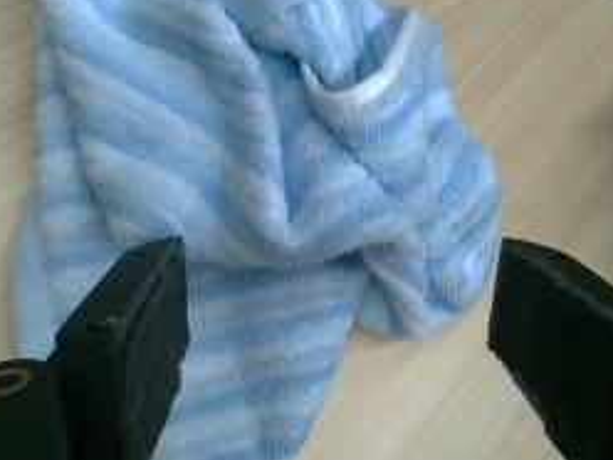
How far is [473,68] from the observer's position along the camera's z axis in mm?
290

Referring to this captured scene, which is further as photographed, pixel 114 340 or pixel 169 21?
pixel 169 21

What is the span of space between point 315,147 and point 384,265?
4.2cm

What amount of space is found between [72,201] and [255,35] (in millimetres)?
76

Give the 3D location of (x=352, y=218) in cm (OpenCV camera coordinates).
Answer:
(1.2, -0.3, 14.0)

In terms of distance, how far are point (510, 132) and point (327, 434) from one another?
18.4 cm

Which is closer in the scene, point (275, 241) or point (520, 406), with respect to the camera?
point (275, 241)

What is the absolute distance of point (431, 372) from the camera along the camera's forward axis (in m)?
0.214

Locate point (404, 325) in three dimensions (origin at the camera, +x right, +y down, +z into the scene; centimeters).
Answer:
(3.4, 3.4, 19.0)

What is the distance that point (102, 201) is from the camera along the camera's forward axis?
0.529ft

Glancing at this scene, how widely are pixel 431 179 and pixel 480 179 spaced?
3.1cm

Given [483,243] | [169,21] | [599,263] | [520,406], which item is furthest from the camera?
[599,263]

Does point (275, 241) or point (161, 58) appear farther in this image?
point (161, 58)

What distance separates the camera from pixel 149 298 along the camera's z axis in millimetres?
83

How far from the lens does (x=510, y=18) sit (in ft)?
1.036

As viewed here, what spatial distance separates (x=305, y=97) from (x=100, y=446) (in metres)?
0.116

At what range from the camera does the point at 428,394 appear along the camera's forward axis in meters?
0.210

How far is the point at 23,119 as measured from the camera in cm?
18.4

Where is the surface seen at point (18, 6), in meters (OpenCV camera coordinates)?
(-0.107, -0.083, 0.197)

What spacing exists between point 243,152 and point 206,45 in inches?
1.40

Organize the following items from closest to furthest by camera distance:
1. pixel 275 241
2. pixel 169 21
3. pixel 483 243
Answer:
pixel 275 241, pixel 169 21, pixel 483 243

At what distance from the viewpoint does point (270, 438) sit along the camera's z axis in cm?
17.3

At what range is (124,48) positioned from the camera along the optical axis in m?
0.168
